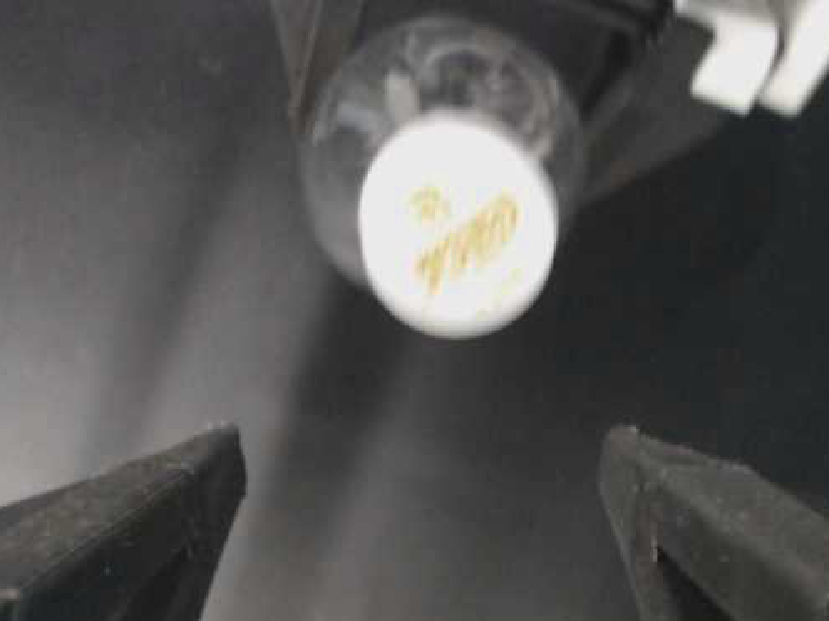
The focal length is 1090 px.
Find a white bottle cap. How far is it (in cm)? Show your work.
Position in the image: (458, 205)
Edges: (359, 225), (558, 225)
Apparent span = 558 - 359 = 199 px
Physical span ≈ 3.2 cm
Depth = focal length · physical span / apparent span = 1090 · 3.2 / 199 = 17.5 cm
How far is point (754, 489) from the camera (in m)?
0.12
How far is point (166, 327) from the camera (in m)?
0.38
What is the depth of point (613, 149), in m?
0.28
